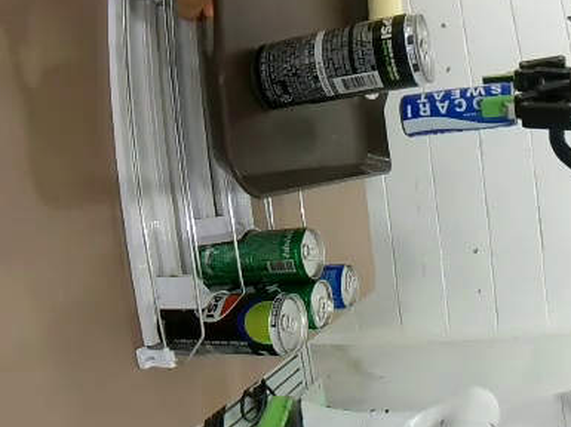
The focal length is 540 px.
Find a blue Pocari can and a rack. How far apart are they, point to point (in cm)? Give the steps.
Blue Pocari can: at (448, 110), depth ~ 58.5 cm
Rack: at (181, 203), depth ~ 53.0 cm
Offset in the image plane ~ 30.1 cm
Depth offset = 58.5 - 53.0 = 5.5 cm
Straight-line distance = sqrt(offset in the image plane**2 + depth offset**2) = sqrt(30.1**2 + 5.5**2) = 30.6 cm
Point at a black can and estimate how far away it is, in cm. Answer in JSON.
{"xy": [375, 43], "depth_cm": 40.0}
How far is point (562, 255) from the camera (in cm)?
135.5
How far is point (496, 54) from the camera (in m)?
1.282
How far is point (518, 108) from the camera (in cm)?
54.9
